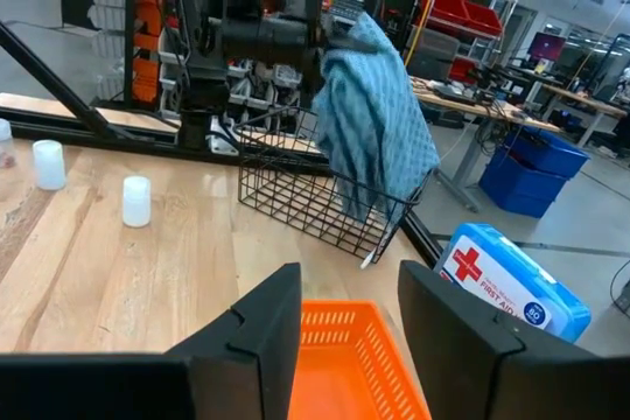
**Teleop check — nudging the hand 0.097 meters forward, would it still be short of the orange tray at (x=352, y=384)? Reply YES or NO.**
YES

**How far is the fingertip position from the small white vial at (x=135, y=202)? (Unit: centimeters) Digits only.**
43.4

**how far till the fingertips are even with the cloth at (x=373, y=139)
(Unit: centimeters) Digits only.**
39.7

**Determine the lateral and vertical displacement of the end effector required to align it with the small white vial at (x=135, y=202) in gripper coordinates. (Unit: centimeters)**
23.3 to the left / 9.9 down

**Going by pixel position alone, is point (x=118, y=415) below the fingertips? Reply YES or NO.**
YES

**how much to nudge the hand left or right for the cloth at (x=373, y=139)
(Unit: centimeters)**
6.9 to the right

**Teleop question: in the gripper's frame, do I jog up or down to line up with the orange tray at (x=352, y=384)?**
down

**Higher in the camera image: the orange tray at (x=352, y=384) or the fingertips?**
the fingertips

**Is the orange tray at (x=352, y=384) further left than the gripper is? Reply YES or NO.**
NO

